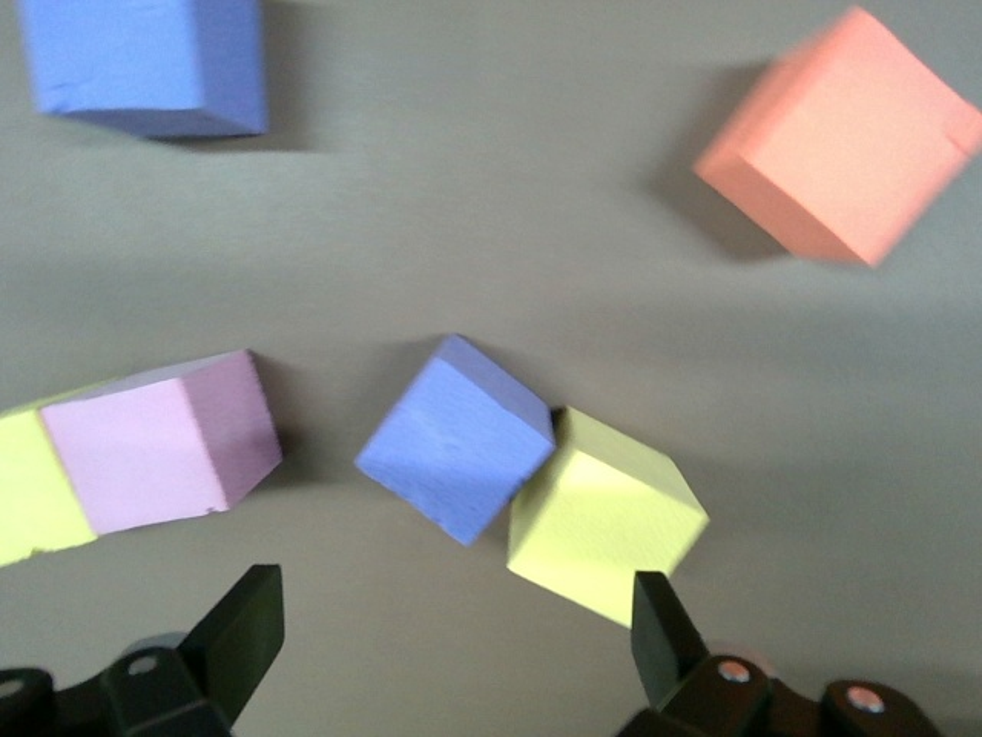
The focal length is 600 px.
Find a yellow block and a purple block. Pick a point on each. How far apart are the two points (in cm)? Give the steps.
Yellow block: pixel (606, 515), depth ≈ 24.0 cm
Purple block: pixel (456, 438), depth ≈ 23.8 cm
Gap in the image plane ≈ 6.8 cm
Depth gap = 24.0 − 23.8 = 0.2 cm
Straight-line distance = √(gap in the image plane² + depth gap²) = √(6.8² + 0.2²) = 6.8 cm
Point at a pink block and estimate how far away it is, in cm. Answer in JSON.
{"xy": [161, 442], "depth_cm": 24.3}
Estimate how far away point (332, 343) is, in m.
0.292
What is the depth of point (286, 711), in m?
0.343
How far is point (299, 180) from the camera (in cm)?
27.5
